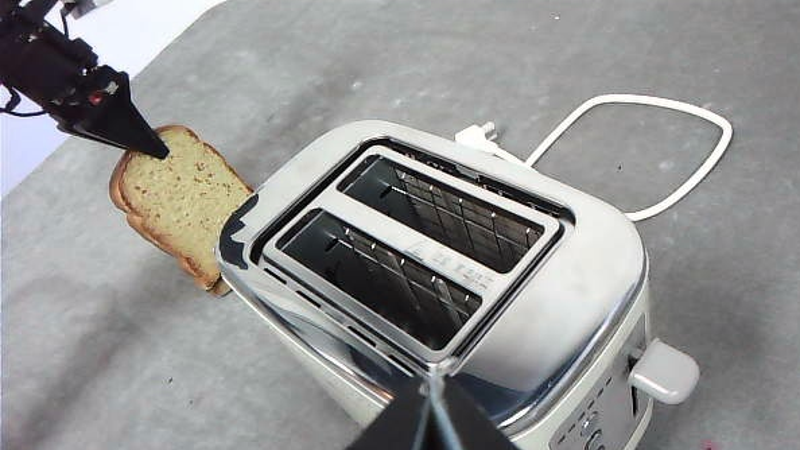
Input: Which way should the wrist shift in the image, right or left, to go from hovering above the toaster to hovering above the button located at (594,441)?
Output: right
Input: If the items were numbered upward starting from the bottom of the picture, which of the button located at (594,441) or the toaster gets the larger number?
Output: the toaster
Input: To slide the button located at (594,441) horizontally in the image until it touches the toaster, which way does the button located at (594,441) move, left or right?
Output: left
